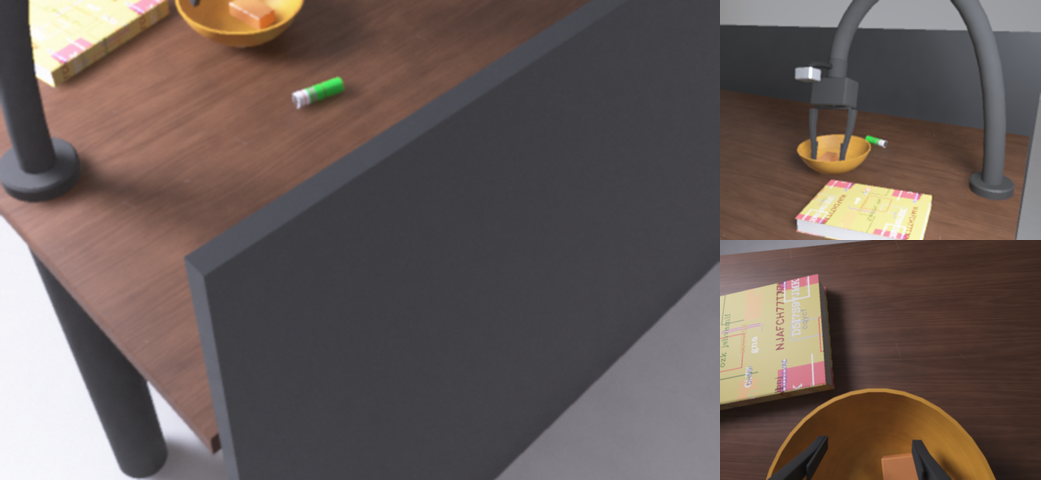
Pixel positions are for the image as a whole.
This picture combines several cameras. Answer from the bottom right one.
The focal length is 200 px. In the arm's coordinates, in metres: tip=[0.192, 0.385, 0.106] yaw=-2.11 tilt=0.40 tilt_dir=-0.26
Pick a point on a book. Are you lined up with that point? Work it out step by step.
Book: at (774, 343)
Going straight down, the gripper lands at: (875, 441)
Error right in the picture ~ -0.115 m
Error up in the picture ~ 0.098 m
Picture right, in the arm's axes = (cos(yaw), sin(yaw)) = (cos(-2.11), sin(-2.11)) = (-0.513, -0.858)
Picture up, in the arm's axes = (-sin(yaw), cos(yaw)) = (0.858, -0.513)
Move = error right * picture right + error up * picture up = -0.115 * (-0.513, -0.858) + 0.098 * (0.858, -0.513) = (0.143, 0.048) m
Goal = tip + move = (0.192, 0.385) + (0.143, 0.048) = (0.335, 0.433) m
Distance to move = sqrt(0.143**2 + 0.048**2) = 0.151 m
Lined up (within 0.02 m)? 0.151 >= 0.02, so no
